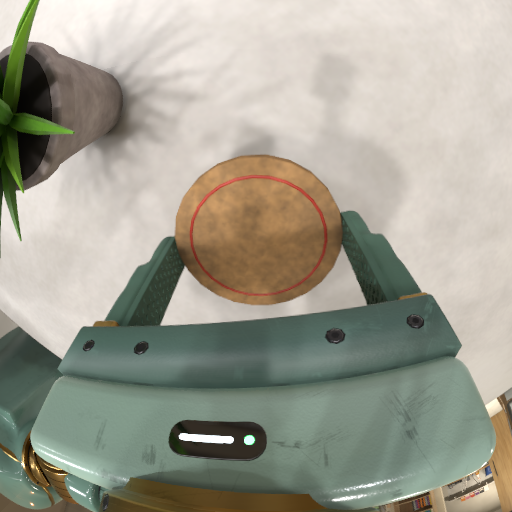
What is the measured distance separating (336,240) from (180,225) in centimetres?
8.7

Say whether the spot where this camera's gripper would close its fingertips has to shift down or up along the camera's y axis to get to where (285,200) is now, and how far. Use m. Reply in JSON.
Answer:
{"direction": "up", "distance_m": 0.018}

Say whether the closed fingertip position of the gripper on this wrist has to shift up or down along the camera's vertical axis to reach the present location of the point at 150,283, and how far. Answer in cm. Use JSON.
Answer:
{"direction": "down", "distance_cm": 2.3}

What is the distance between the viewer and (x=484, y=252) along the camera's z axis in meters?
0.22

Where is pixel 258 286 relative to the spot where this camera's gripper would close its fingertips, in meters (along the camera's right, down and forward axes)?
(0.000, 0.029, 0.011)

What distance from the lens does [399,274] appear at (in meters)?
0.09

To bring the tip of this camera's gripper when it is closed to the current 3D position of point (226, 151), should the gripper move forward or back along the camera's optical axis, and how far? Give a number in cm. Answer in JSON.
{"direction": "forward", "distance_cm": 3.4}

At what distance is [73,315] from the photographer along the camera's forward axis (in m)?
0.30

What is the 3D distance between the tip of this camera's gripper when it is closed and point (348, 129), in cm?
10.9

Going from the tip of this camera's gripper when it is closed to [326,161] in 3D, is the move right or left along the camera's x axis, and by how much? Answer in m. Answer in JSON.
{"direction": "right", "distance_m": 0.052}

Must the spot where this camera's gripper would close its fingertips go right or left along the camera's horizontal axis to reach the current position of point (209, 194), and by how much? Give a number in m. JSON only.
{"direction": "left", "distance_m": 0.025}

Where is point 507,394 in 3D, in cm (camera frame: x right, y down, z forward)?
(210.5, 115.9, 126.3)

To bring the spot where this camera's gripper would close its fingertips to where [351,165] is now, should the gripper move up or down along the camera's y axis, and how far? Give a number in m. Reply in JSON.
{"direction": "up", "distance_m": 0.060}

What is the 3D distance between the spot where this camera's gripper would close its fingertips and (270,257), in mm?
13

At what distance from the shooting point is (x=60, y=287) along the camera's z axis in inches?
10.60

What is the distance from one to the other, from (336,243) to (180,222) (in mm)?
88

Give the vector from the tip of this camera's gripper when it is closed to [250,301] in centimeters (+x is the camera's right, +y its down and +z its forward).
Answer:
(-0.5, 4.0, 1.8)

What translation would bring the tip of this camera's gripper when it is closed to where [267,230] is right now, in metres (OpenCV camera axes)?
(0.005, -0.003, -0.011)

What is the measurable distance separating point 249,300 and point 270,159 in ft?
0.30

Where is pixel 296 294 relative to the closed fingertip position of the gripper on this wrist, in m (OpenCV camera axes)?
(0.024, 0.035, 0.013)
